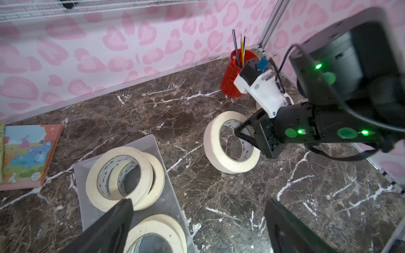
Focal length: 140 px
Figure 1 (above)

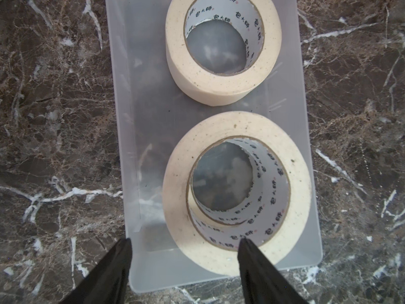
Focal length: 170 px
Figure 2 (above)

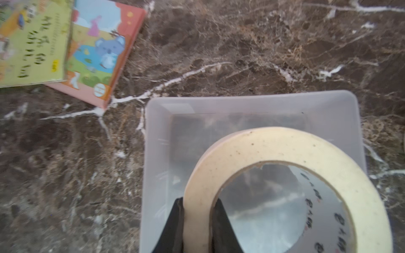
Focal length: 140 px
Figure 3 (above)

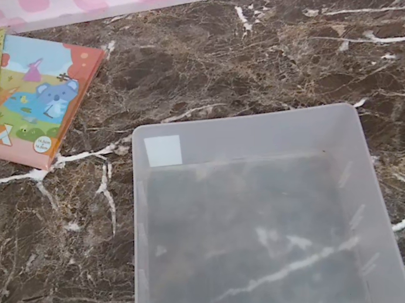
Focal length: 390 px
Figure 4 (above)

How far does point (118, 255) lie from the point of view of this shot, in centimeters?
about 31.7 cm

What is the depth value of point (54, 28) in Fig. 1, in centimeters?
about 31.3 cm

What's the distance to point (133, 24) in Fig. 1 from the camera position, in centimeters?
about 38.2 cm

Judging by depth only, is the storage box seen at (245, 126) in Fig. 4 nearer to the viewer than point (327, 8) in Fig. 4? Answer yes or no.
yes

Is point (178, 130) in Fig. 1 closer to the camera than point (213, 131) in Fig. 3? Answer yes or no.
no

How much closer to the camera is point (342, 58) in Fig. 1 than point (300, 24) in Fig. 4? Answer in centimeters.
34.4 cm

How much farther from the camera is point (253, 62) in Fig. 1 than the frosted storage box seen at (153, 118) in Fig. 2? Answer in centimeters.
3.7 cm

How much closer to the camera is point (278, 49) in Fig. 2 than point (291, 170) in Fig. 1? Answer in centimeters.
23.3 cm

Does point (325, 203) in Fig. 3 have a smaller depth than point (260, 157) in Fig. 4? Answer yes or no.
yes

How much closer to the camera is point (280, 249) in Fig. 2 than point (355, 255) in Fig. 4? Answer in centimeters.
17.8 cm

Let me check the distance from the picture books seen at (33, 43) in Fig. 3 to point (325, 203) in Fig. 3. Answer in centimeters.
about 40.9 cm

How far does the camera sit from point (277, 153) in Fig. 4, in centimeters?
about 36.2 cm

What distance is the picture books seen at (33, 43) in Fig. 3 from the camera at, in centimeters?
about 22.9 cm

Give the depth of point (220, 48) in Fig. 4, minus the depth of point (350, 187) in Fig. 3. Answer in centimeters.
37.6 cm

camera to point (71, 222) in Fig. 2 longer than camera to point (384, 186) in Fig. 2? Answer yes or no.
no

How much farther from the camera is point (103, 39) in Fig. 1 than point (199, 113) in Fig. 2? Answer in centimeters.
17.1 cm

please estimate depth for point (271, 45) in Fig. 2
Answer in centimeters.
about 17.5 cm

